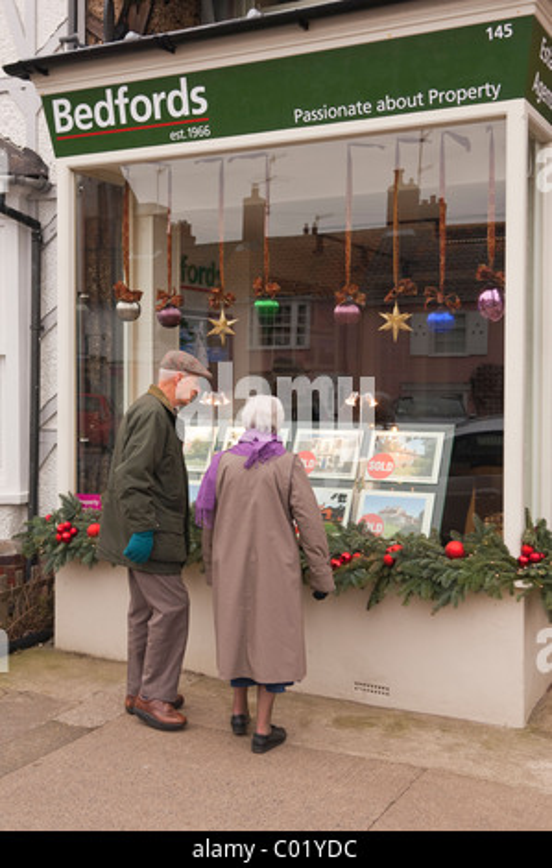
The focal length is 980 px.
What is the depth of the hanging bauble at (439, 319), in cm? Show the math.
Edge pixels: (426, 320), (454, 320)
Actual size ≈ 18.6 cm
Size in the image = 454 − 426 = 28 px
Distance = focal length × actual size ÷ size in the image = 980 × 18.6 ÷ 28 = 651.0 cm
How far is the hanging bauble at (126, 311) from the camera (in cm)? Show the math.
Edge pixels: (115, 311), (141, 311)
Actual size ≈ 18.1 cm
Size in the image = 141 − 115 = 26 px
Distance = focal length × actual size ÷ size in the image = 980 × 18.1 ÷ 26 = 682.2 cm
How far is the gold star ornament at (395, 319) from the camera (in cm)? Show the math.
Edge pixels: (381, 331), (406, 312)
Actual size ≈ 21.2 cm
Size in the image = √((406 − 381)² + (331 − 312)²) = 31 px
Distance = focal length × actual size ÷ size in the image = 980 × 21.2 ÷ 31 = 670.2 cm
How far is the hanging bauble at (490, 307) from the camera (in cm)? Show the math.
Edge pixels: (492, 287), (492, 322)
Actual size ≈ 20.7 cm
Size in the image = 322 − 287 = 35 px
Distance = focal length × actual size ÷ size in the image = 980 × 20.7 ÷ 35 = 579.6 cm
